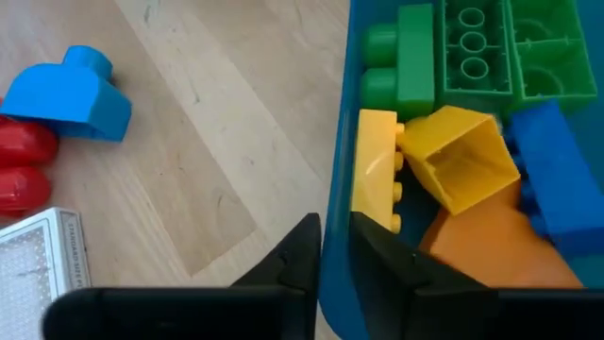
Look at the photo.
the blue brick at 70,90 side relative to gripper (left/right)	left
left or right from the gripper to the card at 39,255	left
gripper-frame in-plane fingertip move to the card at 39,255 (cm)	left 16.0, down 4.8
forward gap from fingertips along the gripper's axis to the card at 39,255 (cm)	4.7
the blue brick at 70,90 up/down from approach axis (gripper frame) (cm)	up 3.7
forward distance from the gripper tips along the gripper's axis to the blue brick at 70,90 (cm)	9.6
